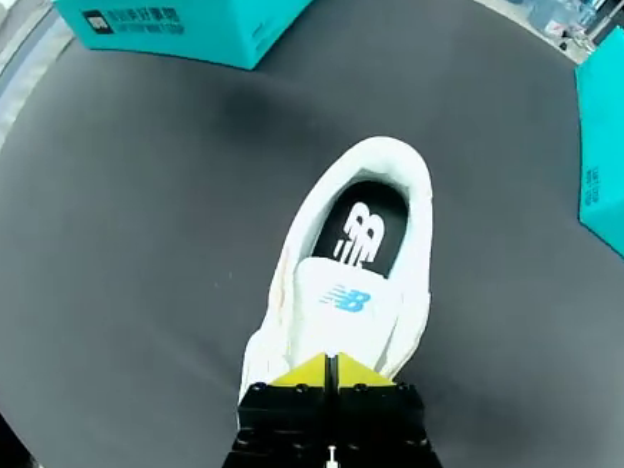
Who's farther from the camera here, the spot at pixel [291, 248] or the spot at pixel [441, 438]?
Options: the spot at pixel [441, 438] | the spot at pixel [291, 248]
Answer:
the spot at pixel [441, 438]
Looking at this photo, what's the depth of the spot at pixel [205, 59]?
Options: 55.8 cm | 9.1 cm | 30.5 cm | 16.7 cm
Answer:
30.5 cm
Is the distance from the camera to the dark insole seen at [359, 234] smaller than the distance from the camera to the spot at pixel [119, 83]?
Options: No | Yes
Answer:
Yes
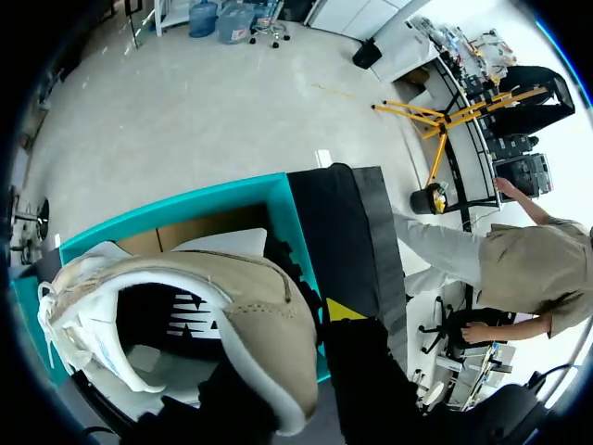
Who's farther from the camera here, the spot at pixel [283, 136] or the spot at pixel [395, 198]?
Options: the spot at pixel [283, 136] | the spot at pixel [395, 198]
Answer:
the spot at pixel [395, 198]
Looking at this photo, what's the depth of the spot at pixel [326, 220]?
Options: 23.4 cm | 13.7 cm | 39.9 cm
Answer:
39.9 cm
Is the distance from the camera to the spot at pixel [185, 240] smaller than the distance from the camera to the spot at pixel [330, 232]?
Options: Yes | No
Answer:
Yes
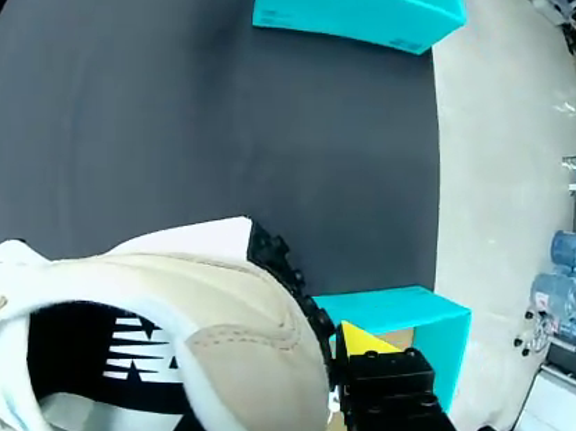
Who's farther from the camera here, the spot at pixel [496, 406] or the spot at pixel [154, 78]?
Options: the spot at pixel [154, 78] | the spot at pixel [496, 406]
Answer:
the spot at pixel [496, 406]
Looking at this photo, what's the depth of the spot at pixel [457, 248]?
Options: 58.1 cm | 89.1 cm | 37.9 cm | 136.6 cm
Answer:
136.6 cm
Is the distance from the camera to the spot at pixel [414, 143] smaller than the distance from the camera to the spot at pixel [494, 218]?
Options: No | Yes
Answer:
Yes
